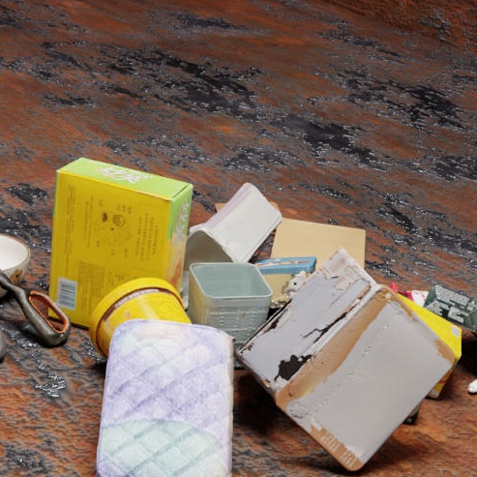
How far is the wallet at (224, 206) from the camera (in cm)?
153.4
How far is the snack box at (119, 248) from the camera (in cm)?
112.7
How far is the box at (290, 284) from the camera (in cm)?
123.9
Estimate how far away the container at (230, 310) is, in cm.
112.2
